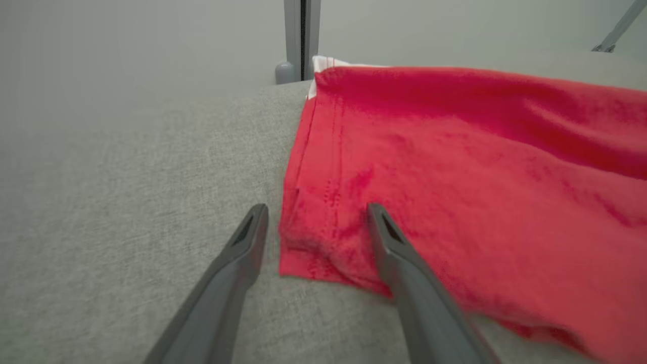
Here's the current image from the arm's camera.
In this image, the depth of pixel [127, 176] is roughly 12.8 centimeters.
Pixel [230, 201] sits 11.9 centimeters from the camera.
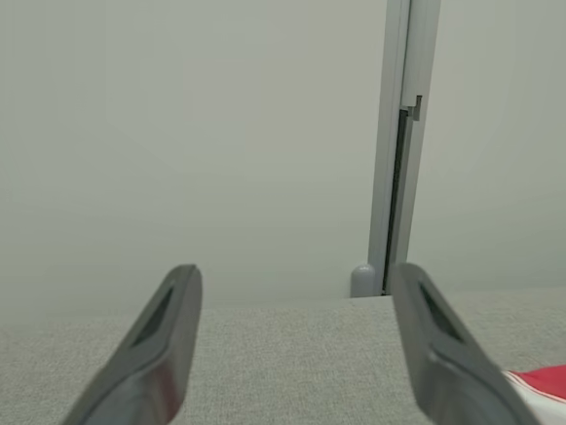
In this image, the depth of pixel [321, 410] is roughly 28.8 centimeters.
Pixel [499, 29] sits 65.3 centimeters from the camera.
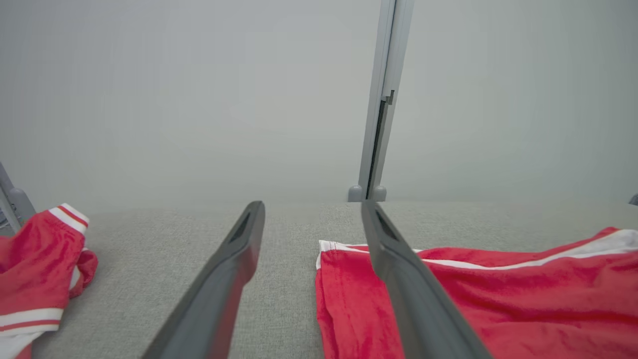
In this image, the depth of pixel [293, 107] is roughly 60.6 centimeters.
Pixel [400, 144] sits 67.5 centimeters from the camera.
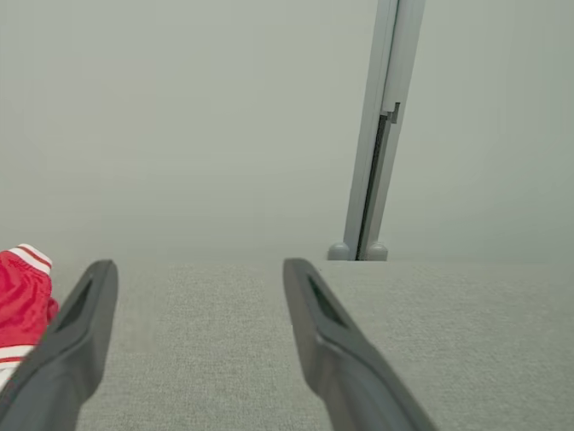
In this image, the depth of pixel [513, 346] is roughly 36.7 centimeters.
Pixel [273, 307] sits 39.5 centimeters from the camera.
